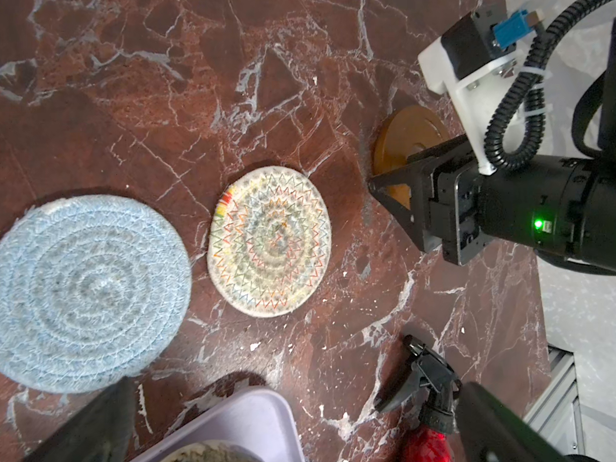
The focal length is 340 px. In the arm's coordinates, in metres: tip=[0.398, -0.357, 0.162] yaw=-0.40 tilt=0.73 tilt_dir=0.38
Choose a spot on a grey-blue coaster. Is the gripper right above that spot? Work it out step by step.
Grey-blue coaster: at (80, 293)
Going straight down, the gripper lands at: (170, 302)
Gap right in the picture ≈ -0.049 m
Gap up in the picture ≈ 0.012 m
Picture right, in the arm's axes = (cos(yaw), sin(yaw)) = (cos(-0.40), sin(-0.40)) = (0.921, -0.389)
Picture up, in the arm's axes = (-sin(yaw), cos(yaw)) = (0.389, 0.921)
Move = gap right × picture right + gap up × picture up = -0.049 × (0.921, -0.389) + 0.012 × (0.389, 0.921) = (-0.040, 0.030) m
New position = tip + move = (0.398, -0.357) + (-0.040, 0.030) = (0.358, -0.327) m
Length of the move = √((-0.040)² + 0.030²) = 0.050 m
Lined up (within 0.02 m)? 0.050 ≥ 0.02, so no
